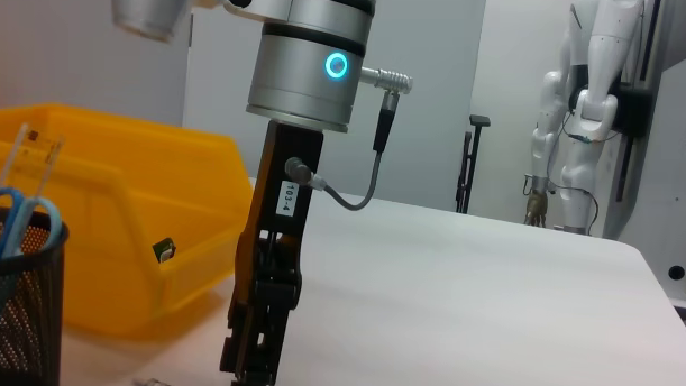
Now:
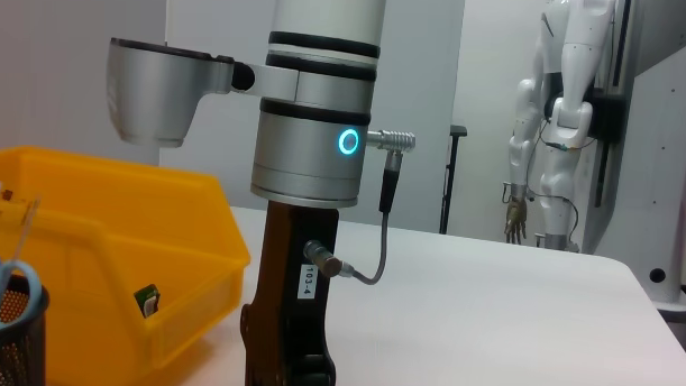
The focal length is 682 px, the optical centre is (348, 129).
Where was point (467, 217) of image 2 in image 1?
[487, 210]
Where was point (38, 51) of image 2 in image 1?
[68, 14]
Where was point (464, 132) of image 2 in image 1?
[487, 122]
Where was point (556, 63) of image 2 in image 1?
[583, 55]
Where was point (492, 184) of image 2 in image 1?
[513, 178]
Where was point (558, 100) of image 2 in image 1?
[583, 92]
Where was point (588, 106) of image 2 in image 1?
[613, 98]
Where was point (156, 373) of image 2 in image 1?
[169, 320]
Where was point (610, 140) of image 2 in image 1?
[634, 135]
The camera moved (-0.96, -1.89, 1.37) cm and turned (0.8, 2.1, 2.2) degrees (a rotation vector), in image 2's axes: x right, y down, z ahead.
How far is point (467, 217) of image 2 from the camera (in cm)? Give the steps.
Match in image 1: (487, 210)
Lens distortion: small
Corrected for the turn = (487, 210) rotated by (-0.8, -2.1, -2.2) degrees = (465, 214)
Disparity in y = 214 - 217 = -3 px, too small to triangulate
Depth ≈ 262.0 cm
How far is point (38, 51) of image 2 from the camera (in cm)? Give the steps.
Match in image 1: (68, 14)
Lens distortion: small
Corrected for the turn = (68, 14) rotated by (-0.8, -2.1, -2.2) degrees = (35, 33)
Disparity in y = 33 - 51 = -18 px
Pixels from centre = 33 - 129 = -96 px
Depth = (focal length * move down - pixels from centre * move ahead) / disparity = (682 * (-1.89) - (-96) * 1.37) / (-18) = (-1288.98 - (-131.52)) / (-18) = -1157.46 / (-18) = 64.3 cm
